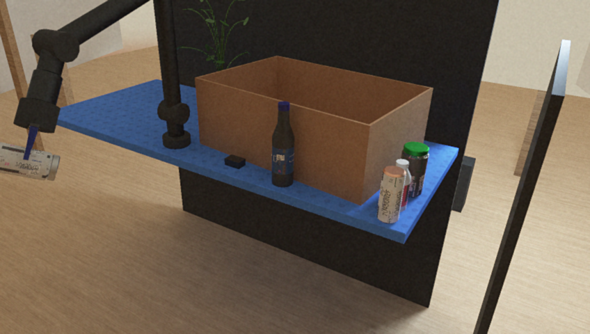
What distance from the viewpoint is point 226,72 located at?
55.74 inches

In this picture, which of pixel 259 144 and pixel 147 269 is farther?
pixel 147 269

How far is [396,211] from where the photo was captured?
1.027 meters

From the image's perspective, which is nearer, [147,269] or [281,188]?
[281,188]

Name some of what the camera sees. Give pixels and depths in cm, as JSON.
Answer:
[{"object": "jar", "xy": [30, 168], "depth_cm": 93.9}, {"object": "can", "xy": [391, 194], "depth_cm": 100.3}, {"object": "block", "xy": [234, 161], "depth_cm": 126.7}, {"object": "bottle", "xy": [282, 148], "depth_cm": 113.1}]

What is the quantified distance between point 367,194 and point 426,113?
0.370 meters

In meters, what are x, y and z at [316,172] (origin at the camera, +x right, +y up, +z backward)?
(0.059, -0.016, -1.162)

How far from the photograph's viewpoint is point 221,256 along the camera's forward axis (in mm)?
2151

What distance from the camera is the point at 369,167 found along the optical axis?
1.081 m

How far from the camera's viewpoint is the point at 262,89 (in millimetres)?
1592

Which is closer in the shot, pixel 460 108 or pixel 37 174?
pixel 37 174

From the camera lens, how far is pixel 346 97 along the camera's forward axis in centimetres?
148.6

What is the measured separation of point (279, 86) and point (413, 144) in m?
0.683

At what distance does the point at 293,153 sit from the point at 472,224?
1688 mm

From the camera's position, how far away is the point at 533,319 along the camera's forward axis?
1841 millimetres

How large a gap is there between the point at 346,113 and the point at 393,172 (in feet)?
1.817

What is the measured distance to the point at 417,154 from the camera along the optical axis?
43.08 inches

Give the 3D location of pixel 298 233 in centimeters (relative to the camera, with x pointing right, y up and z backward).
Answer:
(1.9, -32.2, -210.5)
